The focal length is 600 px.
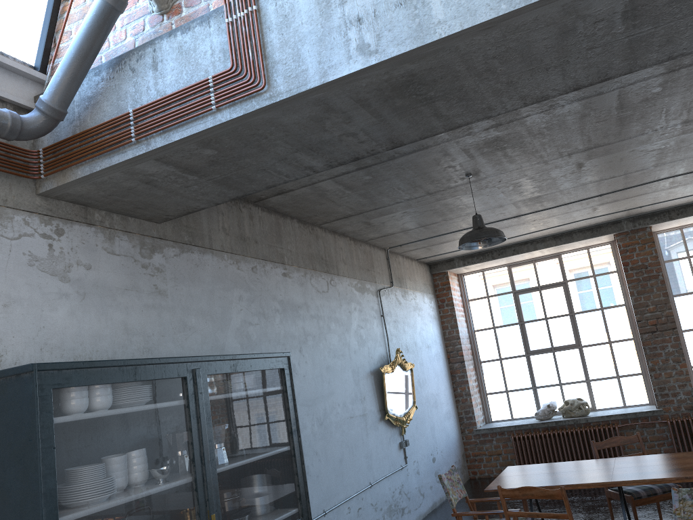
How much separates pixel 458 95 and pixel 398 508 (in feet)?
19.4

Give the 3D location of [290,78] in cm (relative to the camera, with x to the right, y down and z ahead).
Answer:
(-28, -92, 304)

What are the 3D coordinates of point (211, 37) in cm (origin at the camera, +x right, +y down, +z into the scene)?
(-74, -122, 330)

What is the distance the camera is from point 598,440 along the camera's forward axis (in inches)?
377

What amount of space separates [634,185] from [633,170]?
78 centimetres

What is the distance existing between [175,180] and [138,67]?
28.8 inches

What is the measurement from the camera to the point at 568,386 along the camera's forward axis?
1077cm

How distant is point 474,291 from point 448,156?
6450 mm

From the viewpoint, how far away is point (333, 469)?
6372 millimetres

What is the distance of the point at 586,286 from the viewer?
10.8 metres

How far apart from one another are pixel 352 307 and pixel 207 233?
9.48ft

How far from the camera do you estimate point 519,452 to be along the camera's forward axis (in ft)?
33.0

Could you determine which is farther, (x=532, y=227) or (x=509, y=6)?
(x=532, y=227)

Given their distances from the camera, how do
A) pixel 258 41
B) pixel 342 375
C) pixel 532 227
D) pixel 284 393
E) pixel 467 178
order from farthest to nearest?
pixel 532 227, pixel 342 375, pixel 467 178, pixel 284 393, pixel 258 41

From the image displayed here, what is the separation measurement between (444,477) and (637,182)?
4577 mm

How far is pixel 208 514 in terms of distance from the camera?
3.69 meters

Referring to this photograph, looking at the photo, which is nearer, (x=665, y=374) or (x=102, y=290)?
(x=102, y=290)

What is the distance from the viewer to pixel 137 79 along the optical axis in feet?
11.5

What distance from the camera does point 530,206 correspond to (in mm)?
8039

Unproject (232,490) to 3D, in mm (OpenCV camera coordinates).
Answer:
(-757, 1529, 3982)

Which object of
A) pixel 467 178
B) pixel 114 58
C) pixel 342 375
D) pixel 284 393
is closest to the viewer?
pixel 114 58

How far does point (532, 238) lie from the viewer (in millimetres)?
10357

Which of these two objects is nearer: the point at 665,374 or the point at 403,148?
the point at 403,148
